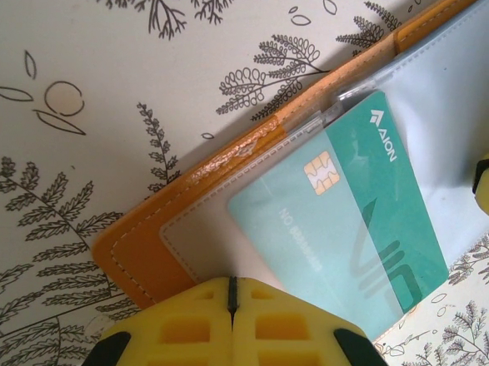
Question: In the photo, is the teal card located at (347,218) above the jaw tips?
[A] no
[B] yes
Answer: B

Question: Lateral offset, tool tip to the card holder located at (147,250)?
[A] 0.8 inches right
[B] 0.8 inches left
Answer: B

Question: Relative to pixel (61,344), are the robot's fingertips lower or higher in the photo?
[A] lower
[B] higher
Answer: B

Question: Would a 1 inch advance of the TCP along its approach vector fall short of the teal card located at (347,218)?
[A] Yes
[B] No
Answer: B

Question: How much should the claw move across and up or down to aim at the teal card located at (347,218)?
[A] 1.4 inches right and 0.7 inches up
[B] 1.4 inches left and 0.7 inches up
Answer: A

